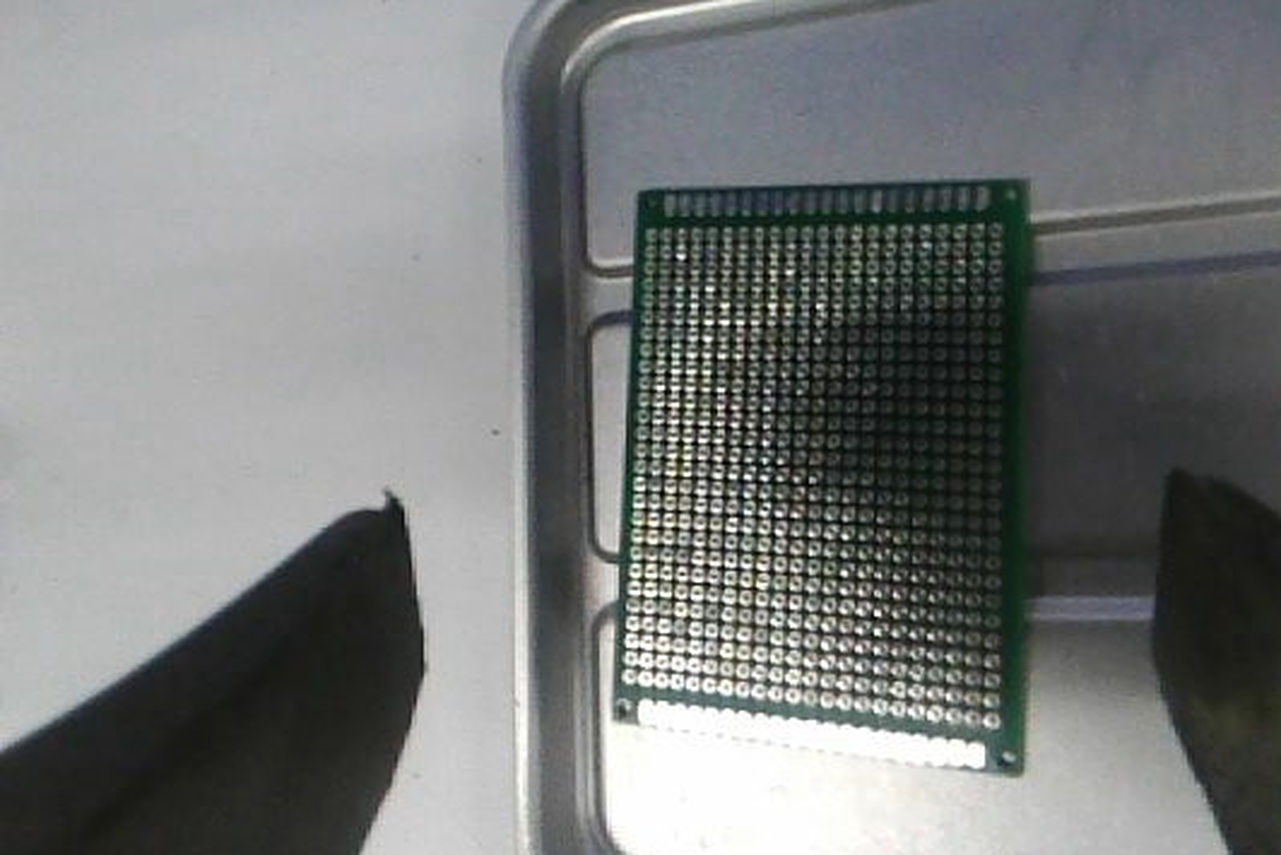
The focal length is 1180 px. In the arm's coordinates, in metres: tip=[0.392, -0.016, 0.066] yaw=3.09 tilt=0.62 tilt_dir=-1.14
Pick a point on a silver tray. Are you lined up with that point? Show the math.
Silver tray: pixel (542, 432)
Spot straight below the gripper: (914, 549)
Gap right in the image ~ -0.058 m
Gap up in the image ~ 0.018 m
Image right, in the arm's axes = (cos(yaw), sin(yaw)) = (cos(3.09), sin(3.09)) = (-0.999, 0.052)
Image up, in the arm's axes = (-sin(yaw), cos(yaw)) = (-0.052, -0.999)
Move = gap right * image right + gap up * image up = -0.058 * (-0.999, 0.052) + 0.018 * (-0.052, -0.999) = (0.057, -0.021) m
Goal = tip + move = (0.392, -0.016) + (0.057, -0.021) = (0.449, -0.037) m
Distance to move = sqrt(0.057**2 + (-0.021)**2) = 0.061 m
Lined up (within 0.02 m)? 0.061 >= 0.02, so no
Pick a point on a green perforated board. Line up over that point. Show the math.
Green perforated board: pixel (827, 473)
Spot straight below the gripper: (914, 549)
Gap right in the image ~ -0.013 m
Gap up in the image ~ 0.011 m
Image right, in the arm's axes = (cos(yaw), sin(yaw)) = (cos(3.09), sin(3.09)) = (-0.999, 0.052)
Image up, in the arm's axes = (-sin(yaw), cos(yaw)) = (-0.052, -0.999)
Move = gap right * image right + gap up * image up = -0.013 * (-0.999, 0.052) + 0.011 * (-0.052, -0.999) = (0.012, -0.012) m
Goal = tip + move = (0.392, -0.016) + (0.012, -0.012) = (0.404, -0.028) m
Distance to move = sqrt(0.012**2 + (-0.012)**2) = 0.017 m
Lined up already (within 0.02 m)? 0.017 < 0.02, so yes
